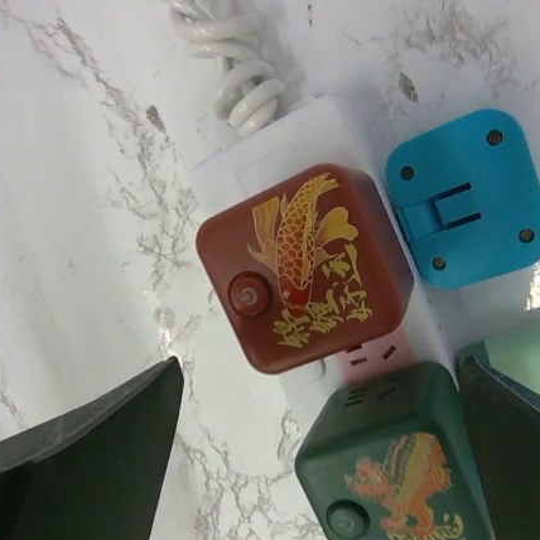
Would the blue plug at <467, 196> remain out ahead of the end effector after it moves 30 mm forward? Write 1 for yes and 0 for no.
1
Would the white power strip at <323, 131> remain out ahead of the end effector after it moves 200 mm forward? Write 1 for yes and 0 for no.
0
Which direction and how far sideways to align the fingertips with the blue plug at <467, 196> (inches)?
Right by 2.3 in.
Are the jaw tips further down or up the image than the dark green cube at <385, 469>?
Up.
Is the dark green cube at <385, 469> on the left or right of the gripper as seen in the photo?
Right.
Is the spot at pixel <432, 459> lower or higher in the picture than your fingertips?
Lower.
